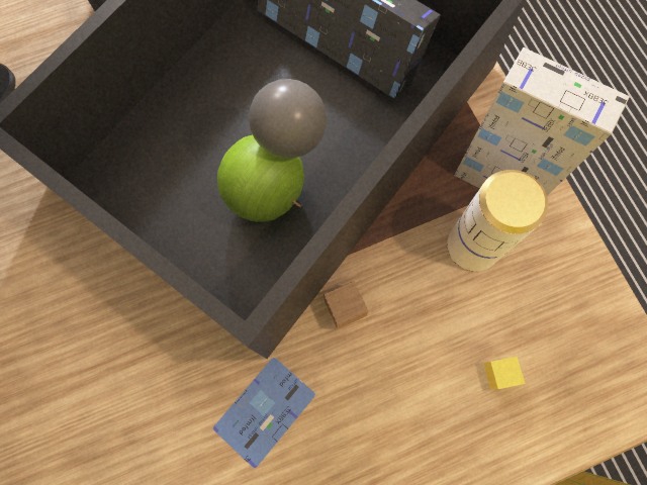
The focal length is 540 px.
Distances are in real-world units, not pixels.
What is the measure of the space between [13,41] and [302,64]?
337 millimetres

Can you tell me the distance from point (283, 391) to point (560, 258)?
0.993ft

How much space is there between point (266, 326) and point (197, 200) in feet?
0.660

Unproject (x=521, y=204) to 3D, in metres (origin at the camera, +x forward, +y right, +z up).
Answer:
(0.412, 0.151, 0.029)

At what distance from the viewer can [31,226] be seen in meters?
0.558

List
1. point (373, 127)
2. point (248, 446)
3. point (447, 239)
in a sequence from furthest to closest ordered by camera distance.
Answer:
point (373, 127) > point (447, 239) > point (248, 446)

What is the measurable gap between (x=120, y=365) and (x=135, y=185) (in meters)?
0.184

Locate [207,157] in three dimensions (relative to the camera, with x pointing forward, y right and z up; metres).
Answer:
(0.570, -0.123, 0.090)

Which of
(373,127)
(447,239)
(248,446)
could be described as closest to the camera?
(248,446)

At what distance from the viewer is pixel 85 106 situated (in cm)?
52.6

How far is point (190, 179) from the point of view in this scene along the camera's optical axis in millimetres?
563

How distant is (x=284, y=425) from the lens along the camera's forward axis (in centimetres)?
49.7

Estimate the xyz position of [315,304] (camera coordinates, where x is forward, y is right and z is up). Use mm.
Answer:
(529, -7, -61)

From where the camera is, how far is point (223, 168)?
48.9cm

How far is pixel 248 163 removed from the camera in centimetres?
47.6

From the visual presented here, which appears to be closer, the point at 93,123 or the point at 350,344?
the point at 350,344

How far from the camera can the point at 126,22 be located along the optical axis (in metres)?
0.505

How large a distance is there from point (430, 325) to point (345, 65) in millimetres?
289

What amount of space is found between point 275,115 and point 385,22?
0.171 metres

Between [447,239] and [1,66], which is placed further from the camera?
[1,66]

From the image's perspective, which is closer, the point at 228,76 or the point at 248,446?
the point at 248,446

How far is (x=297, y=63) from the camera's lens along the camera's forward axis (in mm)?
600

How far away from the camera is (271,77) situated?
1.954 feet
